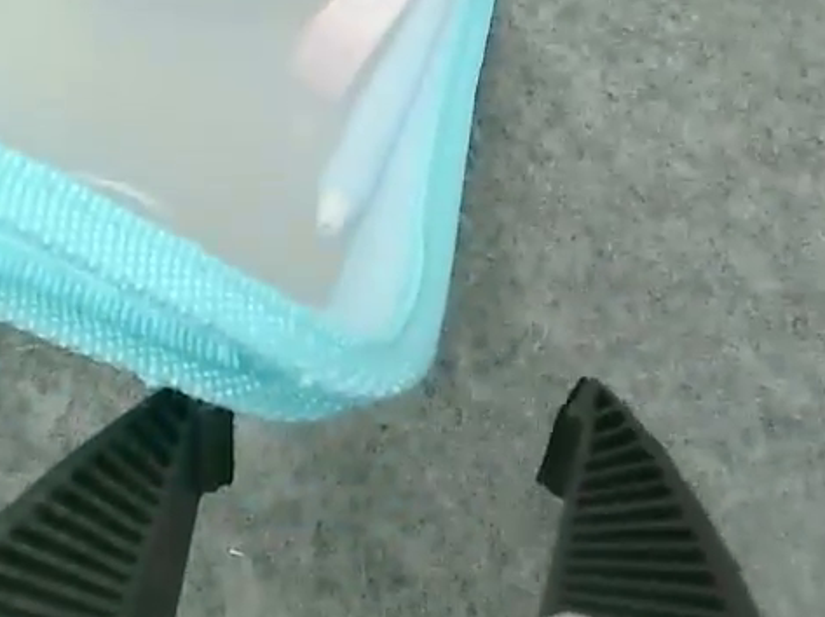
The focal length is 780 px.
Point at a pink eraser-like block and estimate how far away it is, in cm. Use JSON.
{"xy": [347, 30], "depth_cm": 23.8}
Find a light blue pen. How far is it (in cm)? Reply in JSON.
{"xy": [379, 91], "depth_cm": 23.1}
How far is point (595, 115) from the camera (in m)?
0.256
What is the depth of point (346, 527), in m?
0.198
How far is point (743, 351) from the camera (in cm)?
23.9
